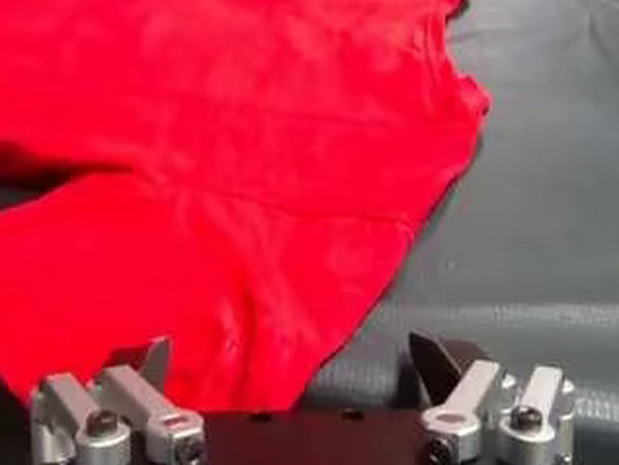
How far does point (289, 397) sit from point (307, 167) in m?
0.113

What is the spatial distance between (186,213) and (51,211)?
0.195 feet

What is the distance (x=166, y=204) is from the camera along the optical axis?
0.909 ft

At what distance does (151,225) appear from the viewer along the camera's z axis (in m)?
0.267

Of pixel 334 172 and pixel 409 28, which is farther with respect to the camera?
pixel 409 28

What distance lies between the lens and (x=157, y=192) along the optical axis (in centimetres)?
28.3

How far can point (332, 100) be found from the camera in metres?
0.346

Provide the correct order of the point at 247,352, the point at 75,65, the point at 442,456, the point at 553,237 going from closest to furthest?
the point at 442,456, the point at 247,352, the point at 553,237, the point at 75,65

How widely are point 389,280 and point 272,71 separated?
0.159 m

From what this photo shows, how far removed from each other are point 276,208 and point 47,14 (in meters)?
0.237

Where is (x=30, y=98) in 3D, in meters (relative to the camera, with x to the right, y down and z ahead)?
(-0.153, -0.073, 0.338)

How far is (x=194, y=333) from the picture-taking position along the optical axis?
0.253 meters

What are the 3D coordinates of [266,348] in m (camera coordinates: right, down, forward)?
(-0.017, 0.043, 0.244)

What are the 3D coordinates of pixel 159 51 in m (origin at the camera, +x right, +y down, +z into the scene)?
(-0.090, -0.108, 0.374)

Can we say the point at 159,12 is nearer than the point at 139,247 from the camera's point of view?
No

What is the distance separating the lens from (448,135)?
1.071 feet

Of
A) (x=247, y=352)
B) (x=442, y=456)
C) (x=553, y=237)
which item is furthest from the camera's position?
(x=553, y=237)

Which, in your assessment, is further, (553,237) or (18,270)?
(553,237)

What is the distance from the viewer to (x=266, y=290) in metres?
0.246

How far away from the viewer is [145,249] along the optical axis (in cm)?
25.8

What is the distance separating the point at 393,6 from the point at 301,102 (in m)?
0.133

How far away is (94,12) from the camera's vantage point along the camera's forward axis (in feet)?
1.333

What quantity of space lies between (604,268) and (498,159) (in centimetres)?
8.0
